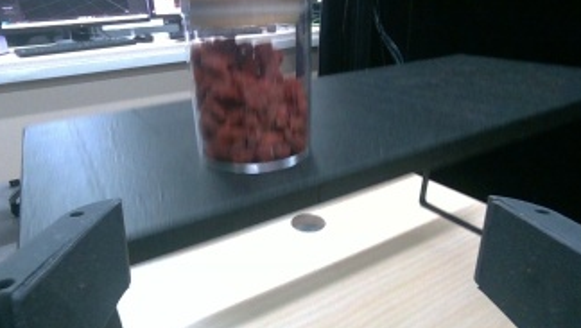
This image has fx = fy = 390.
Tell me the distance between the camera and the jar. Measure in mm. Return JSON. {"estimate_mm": 184}
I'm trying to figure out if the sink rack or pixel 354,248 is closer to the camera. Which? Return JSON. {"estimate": null}
